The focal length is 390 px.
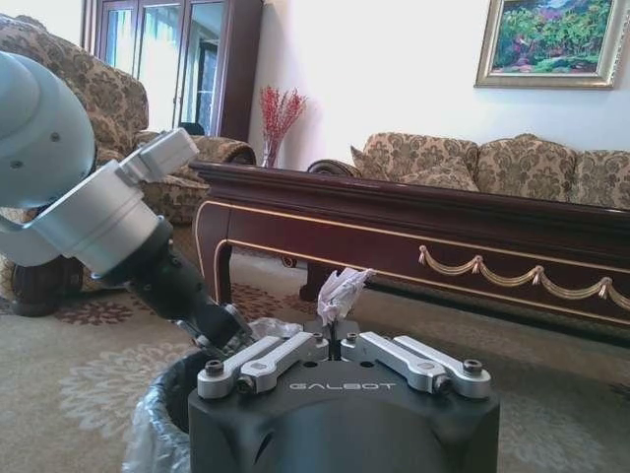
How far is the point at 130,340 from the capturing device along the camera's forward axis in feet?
3.461

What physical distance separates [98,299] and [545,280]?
1.338 meters

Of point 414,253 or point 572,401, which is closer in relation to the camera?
point 414,253

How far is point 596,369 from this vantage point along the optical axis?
1.336 metres

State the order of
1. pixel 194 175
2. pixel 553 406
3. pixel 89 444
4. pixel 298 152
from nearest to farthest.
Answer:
1. pixel 89 444
2. pixel 553 406
3. pixel 194 175
4. pixel 298 152

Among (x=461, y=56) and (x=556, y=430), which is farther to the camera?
(x=461, y=56)

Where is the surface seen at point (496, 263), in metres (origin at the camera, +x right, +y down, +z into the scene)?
(0.371, 0.049, 0.768)

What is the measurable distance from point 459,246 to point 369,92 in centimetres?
244.5

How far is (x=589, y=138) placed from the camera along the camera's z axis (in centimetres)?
241.0

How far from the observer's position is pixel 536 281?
0.740 m

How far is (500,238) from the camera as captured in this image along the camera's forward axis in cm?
75.9

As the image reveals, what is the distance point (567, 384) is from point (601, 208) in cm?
74.4

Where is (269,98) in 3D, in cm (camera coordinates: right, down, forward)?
(-32.5, -110.4, 301.7)

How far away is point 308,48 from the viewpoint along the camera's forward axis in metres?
3.129

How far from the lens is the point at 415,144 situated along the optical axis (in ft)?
8.364

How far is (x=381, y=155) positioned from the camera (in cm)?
261.1

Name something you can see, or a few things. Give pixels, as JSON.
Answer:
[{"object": "white crumpled paper scrap", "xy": [340, 294]}]

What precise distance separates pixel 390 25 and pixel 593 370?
2.585 m
